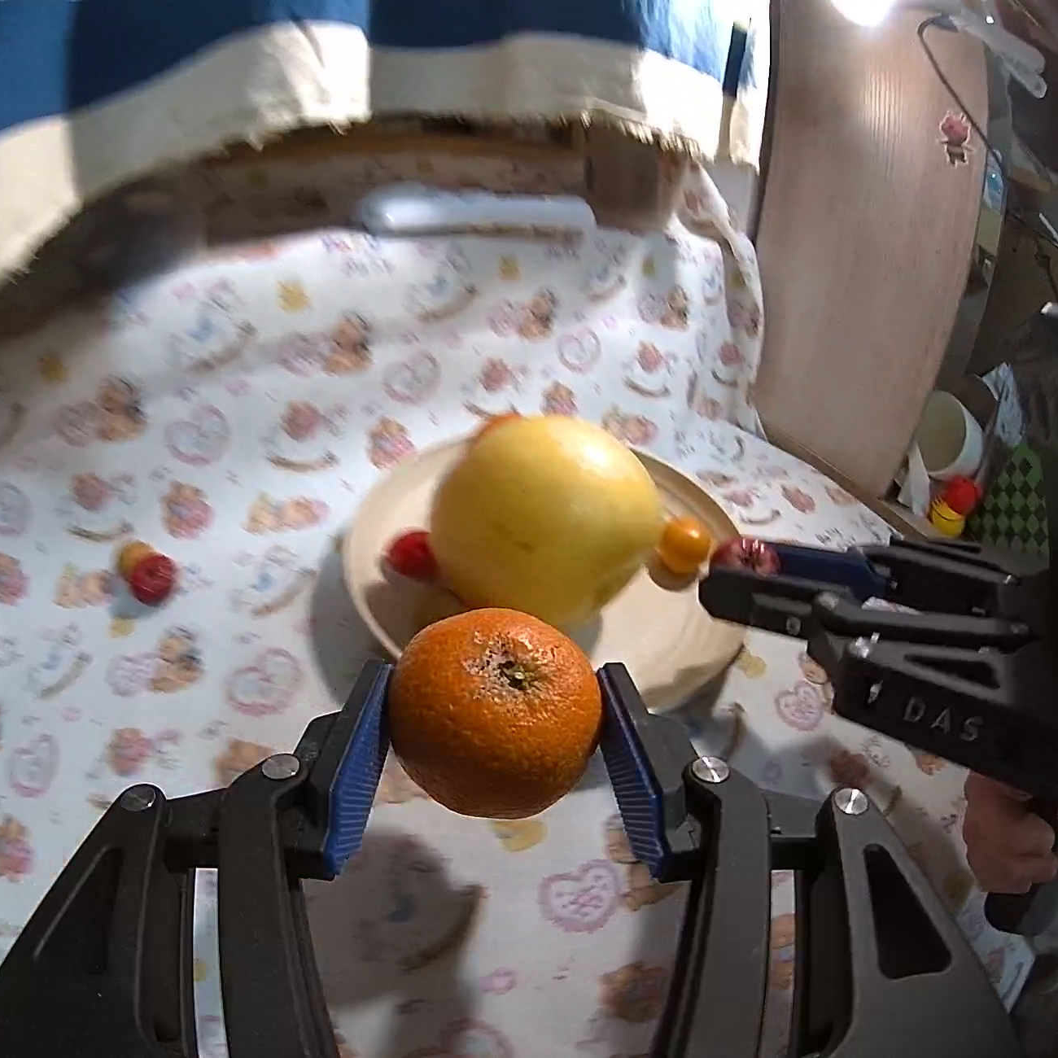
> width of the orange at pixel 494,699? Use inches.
1.8
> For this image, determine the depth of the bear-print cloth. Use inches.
9.2
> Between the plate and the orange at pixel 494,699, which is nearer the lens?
orange
